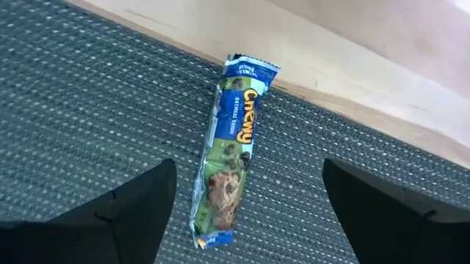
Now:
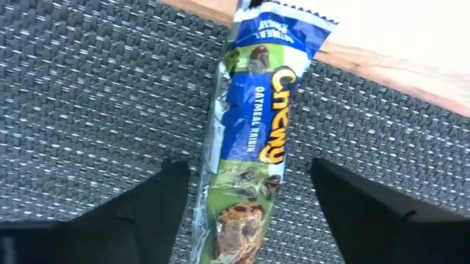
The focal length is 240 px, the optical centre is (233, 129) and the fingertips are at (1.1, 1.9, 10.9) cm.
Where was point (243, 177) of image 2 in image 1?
[227, 151]
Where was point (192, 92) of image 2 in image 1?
[200, 102]
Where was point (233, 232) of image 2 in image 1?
[220, 189]
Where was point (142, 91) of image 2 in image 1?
[171, 100]
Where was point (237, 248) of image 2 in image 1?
[222, 202]
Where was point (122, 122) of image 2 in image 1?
[155, 118]
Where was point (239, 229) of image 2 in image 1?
[223, 188]
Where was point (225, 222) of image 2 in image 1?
[215, 181]
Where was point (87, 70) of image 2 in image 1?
[140, 86]
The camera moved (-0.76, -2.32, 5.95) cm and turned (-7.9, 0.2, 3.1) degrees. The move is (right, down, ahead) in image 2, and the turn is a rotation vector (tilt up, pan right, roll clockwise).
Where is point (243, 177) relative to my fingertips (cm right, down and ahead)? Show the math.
In image 1: (227, 151)
Lens distortion: small
With the camera's turn undone = (227, 151) rotated by (7.9, -0.2, -3.1) degrees = (226, 118)
Shift in y = 118 - 177 = -59 px
Pixels from centre = 118 - 129 = -11 px
Depth = (focal length * move down - pixels from centre * move ahead) / shift = (240 * (-2.32) - (-11) * 5.95) / (-59) = (-556.8 - (-65.45)) / (-59) = -491.35 / (-59) = 8.3 cm
Right of the camera = (x - centre x) * depth / focal length = (243 - 233) * 8.3 / 240 = 0.3 cm
Down from the camera = (y - centre y) * depth / focal length = (177 - 129) * 8.3 / 240 = 1.7 cm
Offset = (right, down, depth) - fingertips = (0.3, 1.7, 8.3) - (1.1, 1.9, 10.9) = (-0.8, -0.2, -2.6) cm
Would closing now pinch that exact spot? maybe
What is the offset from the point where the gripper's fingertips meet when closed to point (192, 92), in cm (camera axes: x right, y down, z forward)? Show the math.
In image 1: (200, 102)
Lens distortion: small
With the camera's turn undone = (200, 102) rotated by (7.9, -0.2, -3.1) degrees = (196, 70)
Shift in y = 70 - 92 = -22 px
Pixels from centre = 70 - 129 = -59 px
Depth = (focal length * move down - pixels from centre * move ahead) / shift = (240 * (-2.32) - (-59) * 5.95) / (-22) = (-556.8 - (-351.05)) / (-22) = -205.75 / (-22) = 9.4 cm
Right of the camera = (x - centre x) * depth / focal length = (192 - 233) * 9.4 / 240 = -1.6 cm
Down from the camera = (y - centre y) * depth / focal length = (92 - 129) * 9.4 / 240 = -1.4 cm
Offset = (right, down, depth) - fingertips = (-1.6, -1.4, 9.4) - (1.1, 1.9, 10.9) = (-2.7, -3.3, -1.5) cm
Would closing now pinch that exact spot? no
